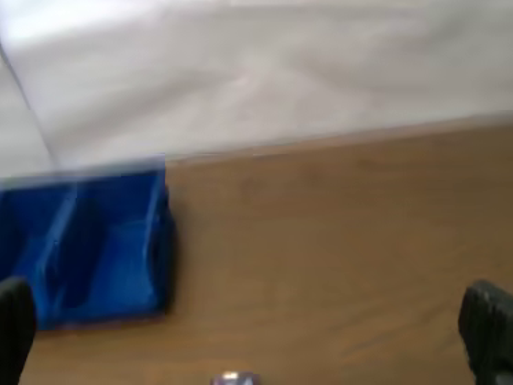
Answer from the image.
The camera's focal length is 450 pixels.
1. Sideways, where's the blue tray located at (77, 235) compared to the fingertips? No need to be exact.
To line the gripper up with the blue tray, it needs to move 0.19 meters left.
2. Give the depth of the blue tray relative to the camera. No need to be exact.
Looking through the camera, the blue tray is about 0.47 meters away.
